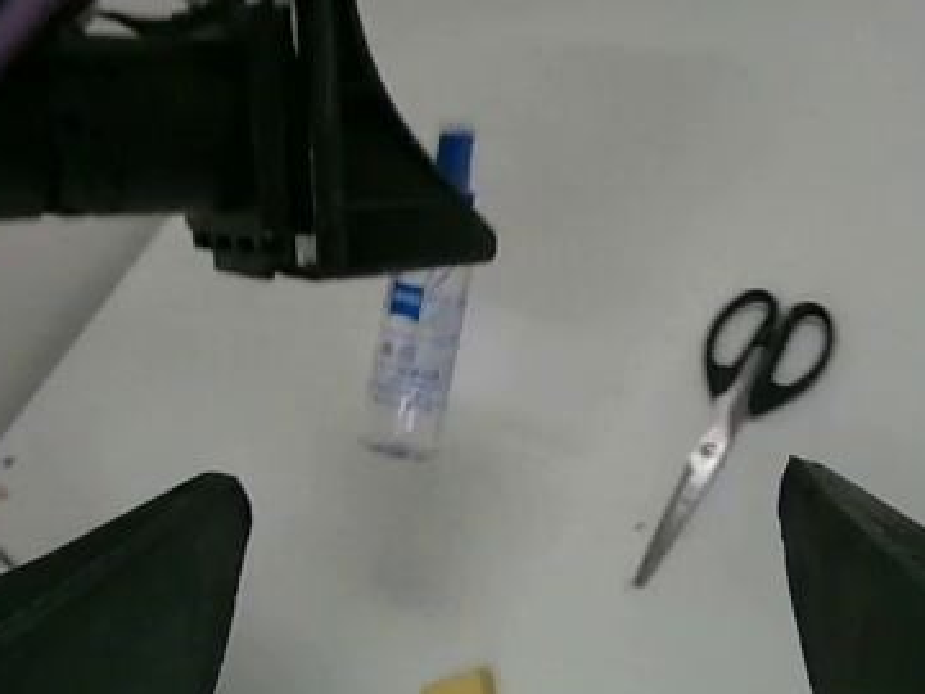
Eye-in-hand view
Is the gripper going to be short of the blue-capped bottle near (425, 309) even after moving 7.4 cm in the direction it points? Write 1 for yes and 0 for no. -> 1
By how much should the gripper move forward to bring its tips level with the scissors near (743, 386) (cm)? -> around 21.8 cm
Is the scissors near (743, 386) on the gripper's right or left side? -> right
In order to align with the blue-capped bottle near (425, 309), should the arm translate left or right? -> left
